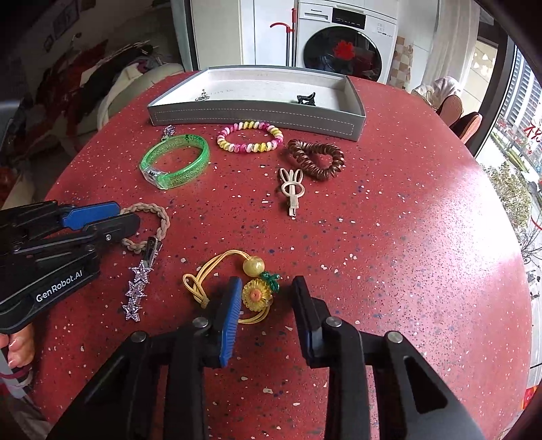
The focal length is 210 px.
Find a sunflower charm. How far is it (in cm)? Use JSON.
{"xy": [256, 295], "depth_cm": 11.6}
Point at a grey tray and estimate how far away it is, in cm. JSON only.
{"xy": [241, 92], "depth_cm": 29.3}
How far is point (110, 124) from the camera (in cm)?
29.8
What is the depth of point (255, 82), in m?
0.33
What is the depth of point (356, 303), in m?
0.12
